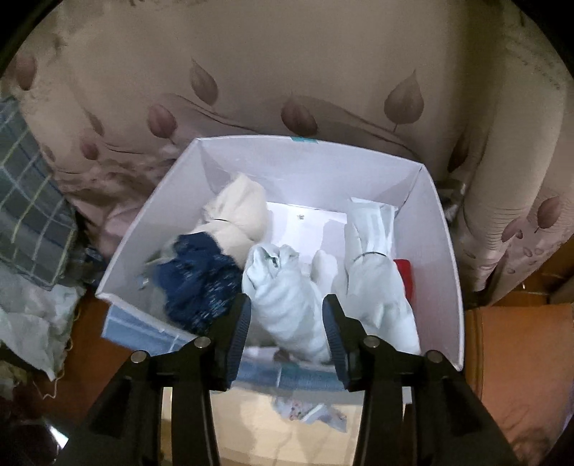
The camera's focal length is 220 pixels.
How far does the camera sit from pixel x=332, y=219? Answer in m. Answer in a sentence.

In camera coordinates, pixel x=332, y=219 has a depth of 0.305 m.

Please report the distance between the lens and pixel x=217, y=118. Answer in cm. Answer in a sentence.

The camera sees pixel x=217, y=118 at a depth of 32.4 cm.

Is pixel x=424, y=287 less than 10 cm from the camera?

no

